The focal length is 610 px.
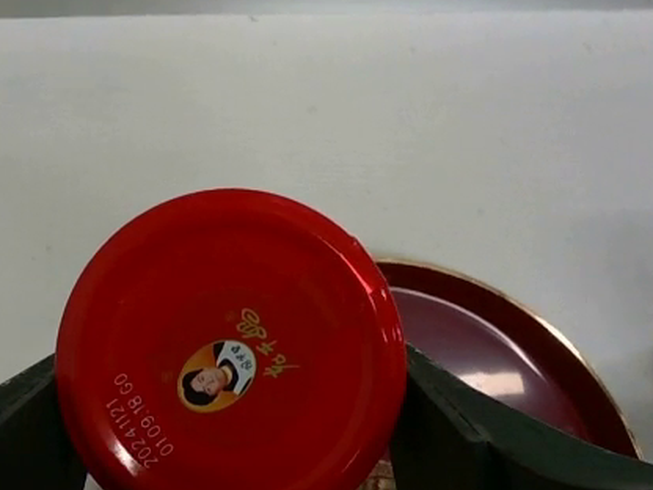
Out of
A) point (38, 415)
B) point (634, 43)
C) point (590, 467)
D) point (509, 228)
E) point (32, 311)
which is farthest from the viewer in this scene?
point (634, 43)

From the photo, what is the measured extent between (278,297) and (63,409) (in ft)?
0.153

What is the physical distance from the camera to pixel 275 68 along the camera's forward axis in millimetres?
434

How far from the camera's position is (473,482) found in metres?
0.085

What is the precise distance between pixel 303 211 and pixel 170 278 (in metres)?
0.029

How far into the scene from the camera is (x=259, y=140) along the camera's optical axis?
0.413 m

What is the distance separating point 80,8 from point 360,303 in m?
0.407

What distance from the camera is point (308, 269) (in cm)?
11.7

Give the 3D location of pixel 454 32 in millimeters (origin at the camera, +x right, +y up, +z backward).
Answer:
(92, 155, -471)

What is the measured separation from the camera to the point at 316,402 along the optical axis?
0.366 feet

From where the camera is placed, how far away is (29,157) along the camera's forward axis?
38.1 centimetres

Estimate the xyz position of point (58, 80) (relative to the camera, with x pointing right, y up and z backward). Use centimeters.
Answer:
(-18.1, 11.1, -40.3)

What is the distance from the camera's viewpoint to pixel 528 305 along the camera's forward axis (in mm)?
404

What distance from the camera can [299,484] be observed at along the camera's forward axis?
10.7cm

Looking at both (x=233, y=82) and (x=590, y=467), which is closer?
(x=590, y=467)

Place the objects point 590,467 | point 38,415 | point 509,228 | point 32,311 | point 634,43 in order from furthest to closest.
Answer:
point 634,43 > point 509,228 > point 32,311 > point 38,415 > point 590,467

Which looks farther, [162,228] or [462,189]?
[462,189]

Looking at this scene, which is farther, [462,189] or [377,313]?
[462,189]

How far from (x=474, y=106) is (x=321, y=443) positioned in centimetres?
38.1

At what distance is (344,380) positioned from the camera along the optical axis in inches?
4.44

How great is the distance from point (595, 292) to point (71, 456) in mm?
375

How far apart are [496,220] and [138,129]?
0.245 metres

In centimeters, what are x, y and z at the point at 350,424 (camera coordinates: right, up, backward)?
(0.4, -3.3, -11.1)
